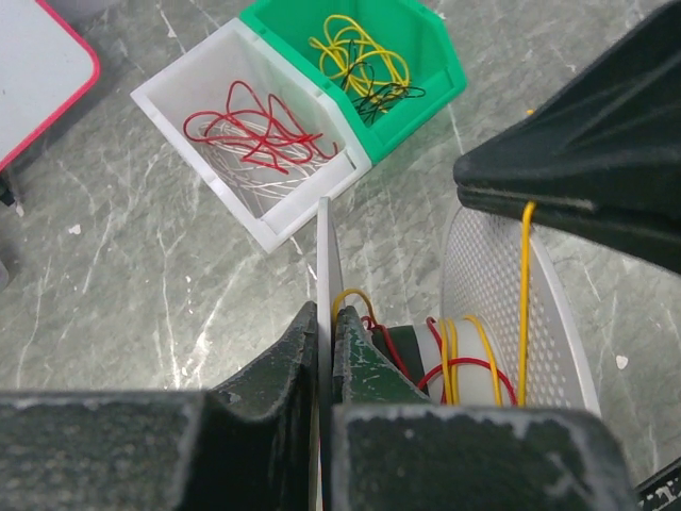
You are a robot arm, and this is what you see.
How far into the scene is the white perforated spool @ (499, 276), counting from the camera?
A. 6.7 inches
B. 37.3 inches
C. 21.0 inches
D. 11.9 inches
A
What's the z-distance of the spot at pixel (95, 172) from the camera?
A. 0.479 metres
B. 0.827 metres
A
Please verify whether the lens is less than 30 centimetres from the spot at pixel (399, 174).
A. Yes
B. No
B
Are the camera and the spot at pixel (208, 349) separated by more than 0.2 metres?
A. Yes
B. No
A
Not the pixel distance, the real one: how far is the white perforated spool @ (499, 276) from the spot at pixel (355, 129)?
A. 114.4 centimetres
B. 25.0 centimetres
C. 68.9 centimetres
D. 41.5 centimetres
B
